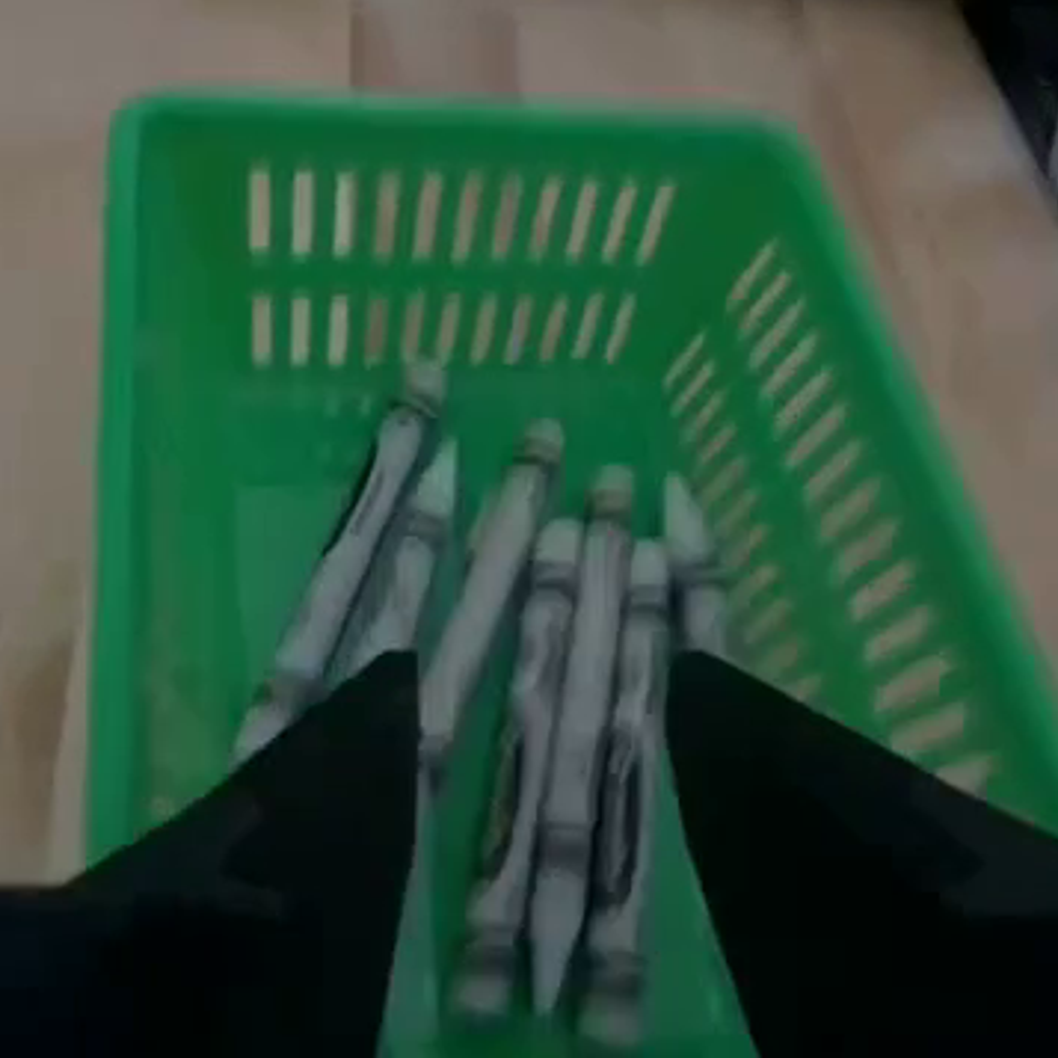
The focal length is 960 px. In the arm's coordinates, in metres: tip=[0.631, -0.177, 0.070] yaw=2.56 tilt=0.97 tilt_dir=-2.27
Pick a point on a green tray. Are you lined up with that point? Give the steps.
Green tray: at (185, 437)
Going straight down, the gripper lands at: (486, 841)
Offset right in the image ≈ -0.051 m
Offset up in the image ≈ 0.048 m
Image right, in the arm's axes = (cos(yaw), sin(yaw)) = (cos(2.56), sin(2.56)) = (-0.836, 0.549)
Image up, in the arm's axes = (-sin(yaw), cos(yaw)) = (-0.549, -0.836)
Move = offset right × image right + offset up × image up = -0.051 × (-0.836, 0.549) + 0.048 × (-0.549, -0.836) = (0.016, -0.068) m
New position = tip + move = (0.631, -0.177) + (0.016, -0.068) = (0.647, -0.245) m
Distance to move = √(0.016² + (-0.068)²) = 0.070 m
Lined up (within 0.02 m)? 0.070 ≥ 0.02, so no
